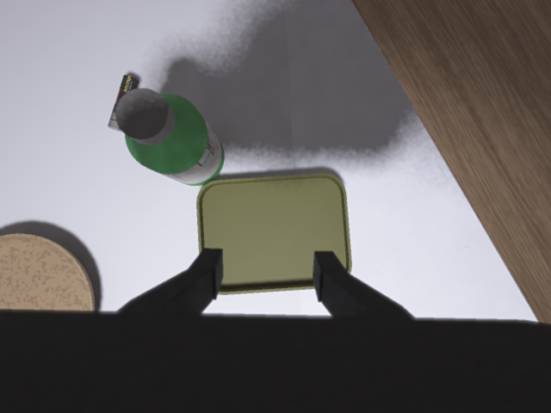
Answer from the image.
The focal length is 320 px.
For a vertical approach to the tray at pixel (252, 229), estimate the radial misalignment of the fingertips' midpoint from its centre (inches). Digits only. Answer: 0.4
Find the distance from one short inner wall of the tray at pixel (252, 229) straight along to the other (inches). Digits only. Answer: 5.1
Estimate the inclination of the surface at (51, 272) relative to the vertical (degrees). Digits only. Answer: 90
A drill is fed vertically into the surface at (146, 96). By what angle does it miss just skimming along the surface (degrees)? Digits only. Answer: 90
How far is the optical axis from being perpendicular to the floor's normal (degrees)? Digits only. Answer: 87
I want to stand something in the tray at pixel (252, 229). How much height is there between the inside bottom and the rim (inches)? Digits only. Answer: 0.5
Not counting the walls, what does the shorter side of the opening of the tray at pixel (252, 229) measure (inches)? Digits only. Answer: 3.8
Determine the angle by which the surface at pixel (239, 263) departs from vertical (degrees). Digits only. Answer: 90
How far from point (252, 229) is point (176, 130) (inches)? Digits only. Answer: 4.9
